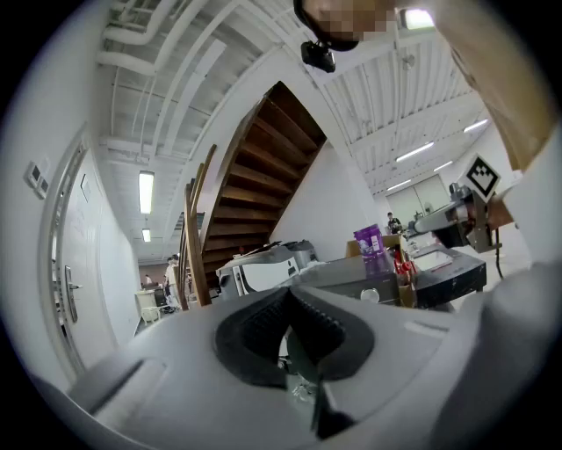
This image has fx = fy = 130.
Given the surface at column 366, row 173 and the surface at column 323, row 229, return the one closer to the camera.

The surface at column 323, row 229.

Which one is deeper in the image, the machine at column 351, row 277 or the surface at column 288, row 149?

The surface at column 288, row 149.

Which of the surface at column 279, row 208 and the surface at column 242, row 200 is at the greater distance from the camera?

The surface at column 279, row 208.

Can you tell me whether the surface at column 356, row 193 or the surface at column 296, row 120 is closer to the camera?

The surface at column 296, row 120.

Work out how far the machine at column 351, row 277 is from the surface at column 279, row 208. A rough figure will do. Don't use digits.

One hundred ninety-one centimetres.

